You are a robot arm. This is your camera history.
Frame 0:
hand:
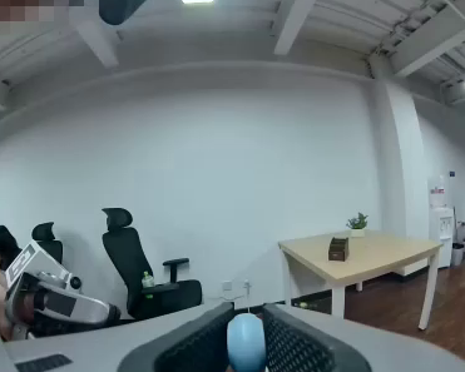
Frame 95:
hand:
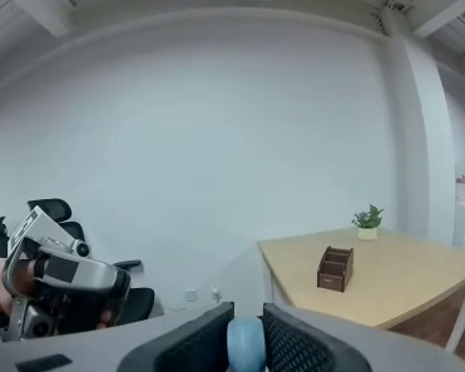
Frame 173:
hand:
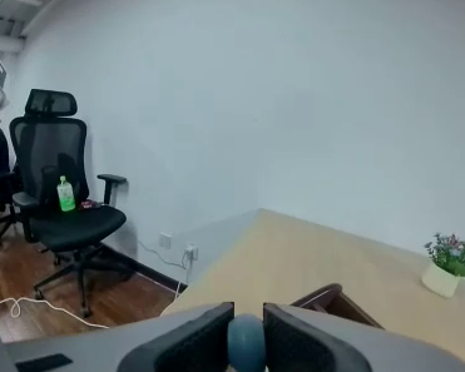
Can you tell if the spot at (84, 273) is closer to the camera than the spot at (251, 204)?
No.

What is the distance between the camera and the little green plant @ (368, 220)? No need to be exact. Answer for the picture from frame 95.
The camera depth at the little green plant @ (368, 220) is 0.9 m.

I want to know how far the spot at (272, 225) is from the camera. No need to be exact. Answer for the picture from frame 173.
The spot at (272, 225) sits 0.7 m from the camera.

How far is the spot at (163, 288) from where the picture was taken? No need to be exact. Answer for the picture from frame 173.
The camera is separated from the spot at (163, 288) by 1.2 m.

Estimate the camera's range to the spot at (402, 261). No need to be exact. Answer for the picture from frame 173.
Relative to the camera, the spot at (402, 261) sits at a depth of 0.5 m.

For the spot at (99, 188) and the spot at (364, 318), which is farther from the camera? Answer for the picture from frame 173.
Between the spot at (99, 188) and the spot at (364, 318), the more distant from the lens is the spot at (99, 188).

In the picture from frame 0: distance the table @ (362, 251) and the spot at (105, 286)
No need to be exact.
The distance from the table @ (362, 251) to the spot at (105, 286) is 2.3 m.

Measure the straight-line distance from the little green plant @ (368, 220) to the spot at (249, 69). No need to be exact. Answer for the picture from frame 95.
The distance from the little green plant @ (368, 220) to the spot at (249, 69) is 1.3 m.

